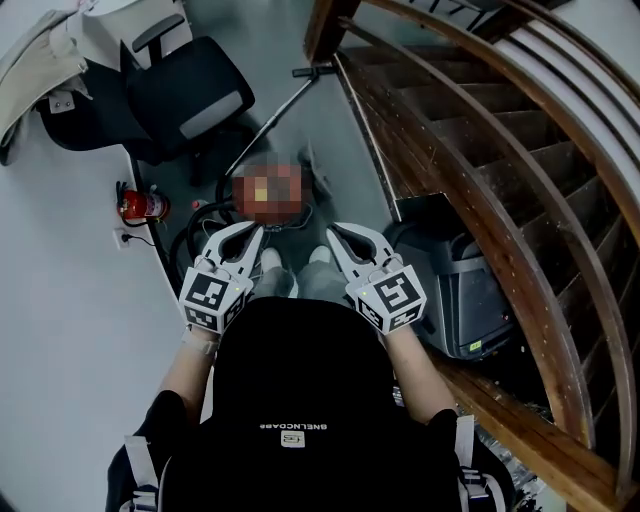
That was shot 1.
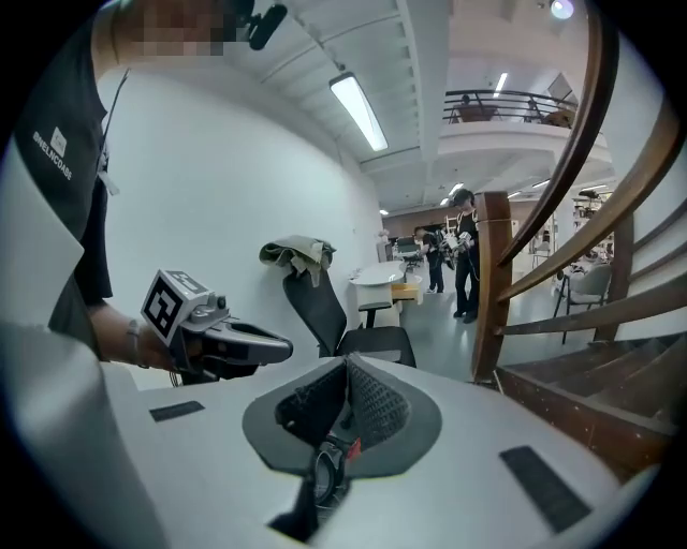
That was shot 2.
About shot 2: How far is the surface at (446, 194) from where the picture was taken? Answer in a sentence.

The image puts the surface at (446, 194) at a depth of 4.55 m.

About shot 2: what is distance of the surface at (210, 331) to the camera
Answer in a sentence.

The surface at (210, 331) appears at a camera distance of 0.15 m.

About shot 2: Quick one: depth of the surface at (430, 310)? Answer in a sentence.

The image puts the surface at (430, 310) at a depth of 2.32 m.

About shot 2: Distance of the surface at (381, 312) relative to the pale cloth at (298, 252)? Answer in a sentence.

Taking depth into account, the pale cloth at (298, 252) and the surface at (381, 312) are 1.12 m apart.

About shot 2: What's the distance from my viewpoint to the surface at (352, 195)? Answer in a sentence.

The image puts the surface at (352, 195) at a depth of 2.29 m.

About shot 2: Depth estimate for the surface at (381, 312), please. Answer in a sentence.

The camera is separated from the surface at (381, 312) by 1.57 m.

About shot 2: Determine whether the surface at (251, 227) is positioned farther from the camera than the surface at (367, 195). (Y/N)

N.

